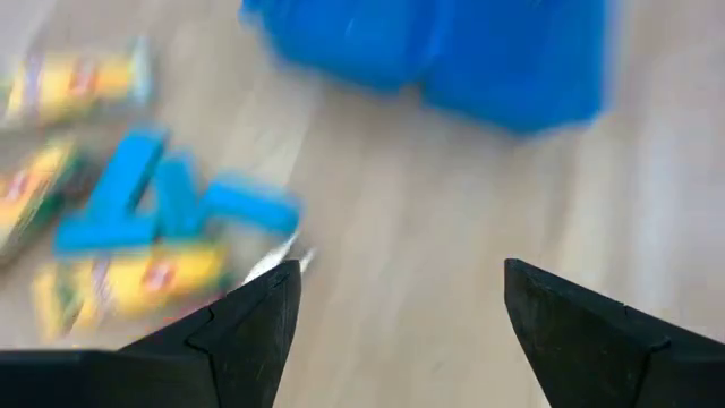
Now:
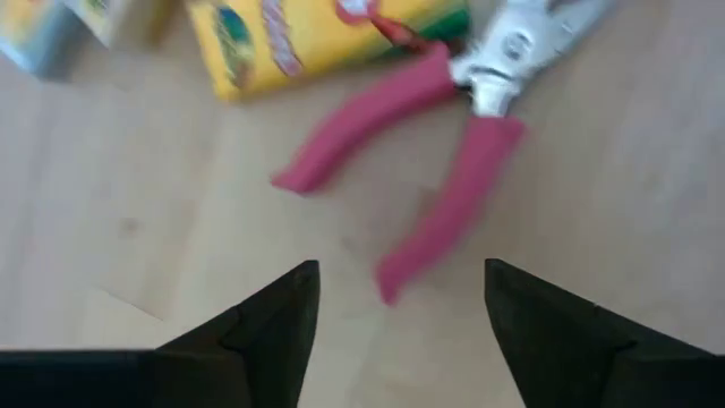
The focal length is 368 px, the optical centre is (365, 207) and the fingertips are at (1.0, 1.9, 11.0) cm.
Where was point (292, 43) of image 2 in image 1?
[113, 296]
